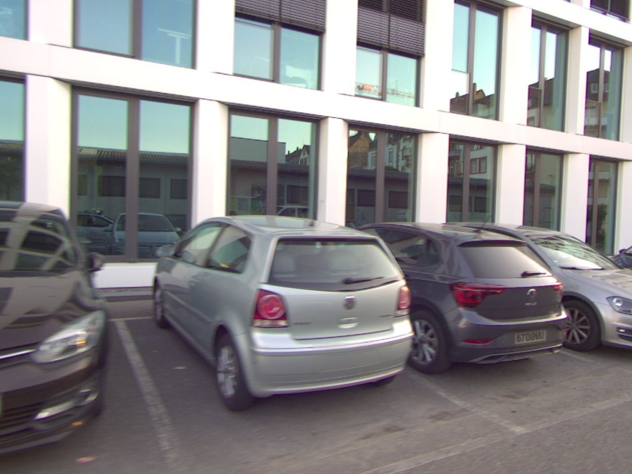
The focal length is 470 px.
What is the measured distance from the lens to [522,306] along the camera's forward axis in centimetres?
480

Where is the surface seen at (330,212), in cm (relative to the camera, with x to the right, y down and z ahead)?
(29, -49, 990)

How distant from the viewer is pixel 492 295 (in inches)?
180

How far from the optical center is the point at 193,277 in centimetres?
442

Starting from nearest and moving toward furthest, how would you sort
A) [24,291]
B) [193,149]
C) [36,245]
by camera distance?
1. [24,291]
2. [36,245]
3. [193,149]

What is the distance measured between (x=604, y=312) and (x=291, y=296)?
443 centimetres

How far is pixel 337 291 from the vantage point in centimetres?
365

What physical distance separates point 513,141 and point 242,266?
1099cm

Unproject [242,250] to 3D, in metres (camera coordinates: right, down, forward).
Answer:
(-0.58, 0.11, 3.72)

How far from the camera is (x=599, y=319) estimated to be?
19.4ft

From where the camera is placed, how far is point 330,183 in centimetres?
988

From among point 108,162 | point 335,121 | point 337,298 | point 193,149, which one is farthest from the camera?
point 108,162

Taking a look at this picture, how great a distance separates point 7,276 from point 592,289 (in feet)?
20.5

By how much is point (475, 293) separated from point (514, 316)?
1.57 ft

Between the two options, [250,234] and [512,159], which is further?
[512,159]

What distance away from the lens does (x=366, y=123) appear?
10.7 metres

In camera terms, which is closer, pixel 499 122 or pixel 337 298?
pixel 337 298

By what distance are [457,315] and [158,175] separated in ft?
73.6

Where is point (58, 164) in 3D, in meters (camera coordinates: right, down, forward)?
(-4.19, -1.13, 7.53)

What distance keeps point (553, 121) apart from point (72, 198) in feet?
42.9

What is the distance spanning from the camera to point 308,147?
1032cm

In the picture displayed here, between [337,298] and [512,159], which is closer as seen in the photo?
[337,298]

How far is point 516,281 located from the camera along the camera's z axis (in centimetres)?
474
